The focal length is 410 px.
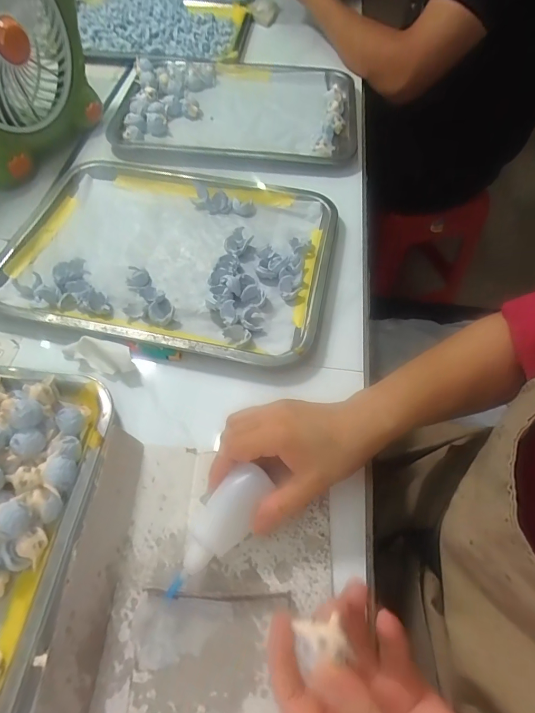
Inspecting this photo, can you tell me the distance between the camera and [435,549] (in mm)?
329

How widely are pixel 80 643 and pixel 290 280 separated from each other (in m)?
0.352

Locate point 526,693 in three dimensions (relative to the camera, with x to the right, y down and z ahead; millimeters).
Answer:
(124, 161, 196)

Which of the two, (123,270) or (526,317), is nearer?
(526,317)

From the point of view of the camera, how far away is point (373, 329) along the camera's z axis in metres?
0.906

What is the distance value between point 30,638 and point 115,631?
5.1 cm

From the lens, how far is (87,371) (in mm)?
391

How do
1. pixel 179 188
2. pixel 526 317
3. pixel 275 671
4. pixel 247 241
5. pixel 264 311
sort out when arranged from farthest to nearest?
pixel 179 188 > pixel 247 241 > pixel 264 311 > pixel 526 317 > pixel 275 671

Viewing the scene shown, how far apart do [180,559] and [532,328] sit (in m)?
0.330

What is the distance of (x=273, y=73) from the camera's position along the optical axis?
2.213 ft

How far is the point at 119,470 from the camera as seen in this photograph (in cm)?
30.9

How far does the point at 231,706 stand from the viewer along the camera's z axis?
0.845 ft

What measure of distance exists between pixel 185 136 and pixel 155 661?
62.5 centimetres

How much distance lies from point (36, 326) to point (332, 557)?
1.141 ft

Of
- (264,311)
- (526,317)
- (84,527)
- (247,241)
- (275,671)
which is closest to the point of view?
(275,671)

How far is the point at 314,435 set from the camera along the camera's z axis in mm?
292

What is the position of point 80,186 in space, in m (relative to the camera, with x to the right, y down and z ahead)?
(-0.239, -0.217, 0.527)

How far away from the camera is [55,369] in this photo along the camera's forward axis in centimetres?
39.7

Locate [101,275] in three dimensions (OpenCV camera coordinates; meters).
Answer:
(-0.184, -0.090, 0.455)

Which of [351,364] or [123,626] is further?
[351,364]

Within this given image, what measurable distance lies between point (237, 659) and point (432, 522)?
0.603 feet

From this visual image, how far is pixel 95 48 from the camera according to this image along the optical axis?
753mm

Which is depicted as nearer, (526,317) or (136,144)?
(526,317)
